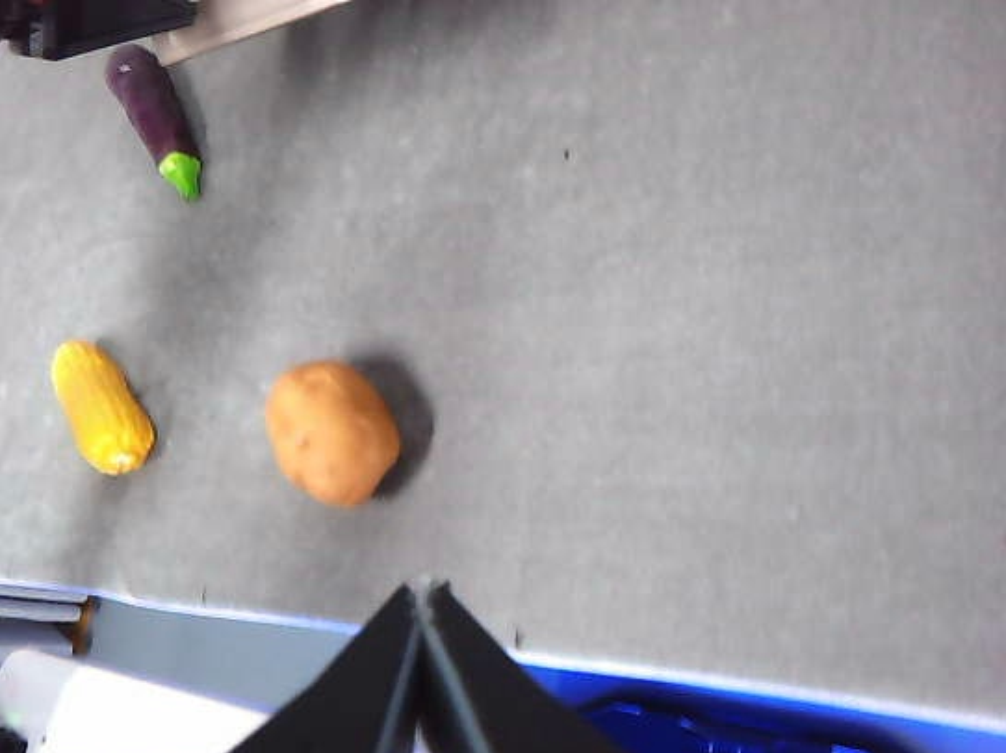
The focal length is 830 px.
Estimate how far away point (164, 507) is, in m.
0.558
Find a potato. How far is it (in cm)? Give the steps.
Location: (333, 431)
Endpoints: (286, 475), (374, 387)
Span in pixels = sqrt((374 - 286)**2 + (475 - 387)**2) = 124 px
Actual span ~ 6.6 cm
Depth = focal length * actual span / span in pixels = 830 * 6.6 / 124 = 44.2 cm
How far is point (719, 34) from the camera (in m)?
0.404
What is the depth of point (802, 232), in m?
0.360
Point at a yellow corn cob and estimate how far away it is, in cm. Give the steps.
Location: (110, 425)
Endpoints: (68, 421), (128, 391)
Span in pixels = sqrt((128 - 68)**2 + (421 - 391)**2) = 67 px
Actual span ~ 4.4 cm
Depth = focal length * actual span / span in pixels = 830 * 4.4 / 67 = 54.5 cm
